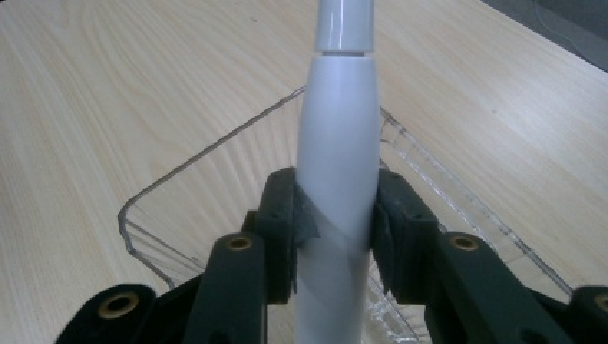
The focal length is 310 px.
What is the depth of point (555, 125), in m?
0.24
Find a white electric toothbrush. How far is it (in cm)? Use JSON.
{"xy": [339, 144], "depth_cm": 8.1}
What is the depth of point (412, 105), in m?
0.25
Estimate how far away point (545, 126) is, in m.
0.24
